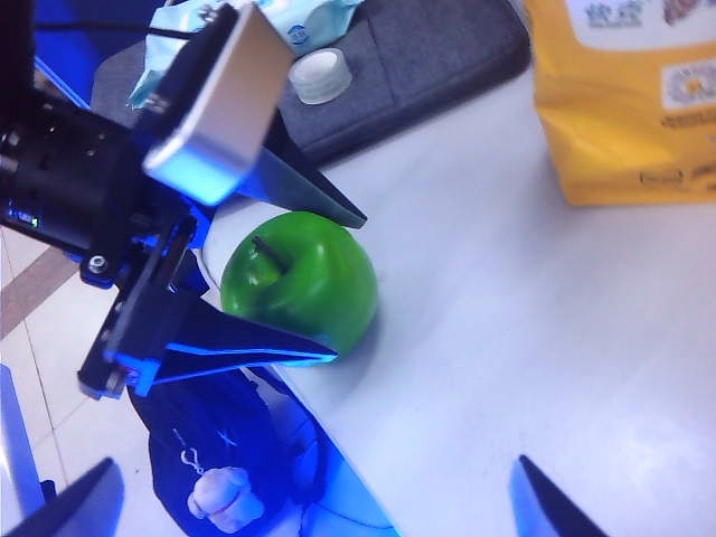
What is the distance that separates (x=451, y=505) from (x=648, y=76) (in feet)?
0.617

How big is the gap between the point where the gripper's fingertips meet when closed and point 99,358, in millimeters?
125

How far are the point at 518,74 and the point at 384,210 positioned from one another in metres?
0.135

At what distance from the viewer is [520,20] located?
0.357 meters

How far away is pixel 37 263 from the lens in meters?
2.099

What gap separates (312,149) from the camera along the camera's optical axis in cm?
37.9

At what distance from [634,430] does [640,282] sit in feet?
0.231

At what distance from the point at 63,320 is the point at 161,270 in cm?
190.2

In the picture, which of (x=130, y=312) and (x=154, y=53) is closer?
(x=130, y=312)

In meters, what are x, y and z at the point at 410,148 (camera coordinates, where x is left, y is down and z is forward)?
(-0.033, -0.085, 0.363)

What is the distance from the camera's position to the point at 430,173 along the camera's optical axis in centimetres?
34.0

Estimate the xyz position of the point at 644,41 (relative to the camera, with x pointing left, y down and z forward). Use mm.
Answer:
(-94, -76, 172)

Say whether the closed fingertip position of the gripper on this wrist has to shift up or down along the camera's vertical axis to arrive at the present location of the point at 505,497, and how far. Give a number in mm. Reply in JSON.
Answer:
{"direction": "down", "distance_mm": 60}

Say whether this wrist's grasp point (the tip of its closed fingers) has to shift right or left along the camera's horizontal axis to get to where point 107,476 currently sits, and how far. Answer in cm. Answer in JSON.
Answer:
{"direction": "left", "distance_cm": 3.7}

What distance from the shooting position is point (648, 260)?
0.806 feet

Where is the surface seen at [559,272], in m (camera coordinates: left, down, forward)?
(-0.100, 0.003, 0.262)

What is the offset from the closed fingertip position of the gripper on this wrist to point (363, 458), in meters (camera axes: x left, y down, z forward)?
(-0.008, 0.057, 0.156)

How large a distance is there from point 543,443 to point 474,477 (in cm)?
3.3

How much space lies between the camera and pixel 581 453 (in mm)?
213

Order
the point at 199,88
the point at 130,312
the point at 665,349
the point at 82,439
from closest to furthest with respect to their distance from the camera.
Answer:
the point at 199,88 → the point at 130,312 → the point at 665,349 → the point at 82,439

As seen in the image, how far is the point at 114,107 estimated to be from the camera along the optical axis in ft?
1.649

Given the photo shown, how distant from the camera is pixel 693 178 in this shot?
0.754 feet

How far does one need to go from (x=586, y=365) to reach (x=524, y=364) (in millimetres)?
27

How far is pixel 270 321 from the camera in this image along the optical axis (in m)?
0.238

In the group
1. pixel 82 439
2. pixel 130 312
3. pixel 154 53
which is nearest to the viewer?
pixel 130 312

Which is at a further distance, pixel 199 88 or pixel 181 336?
pixel 181 336

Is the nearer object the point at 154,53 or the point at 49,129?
the point at 49,129
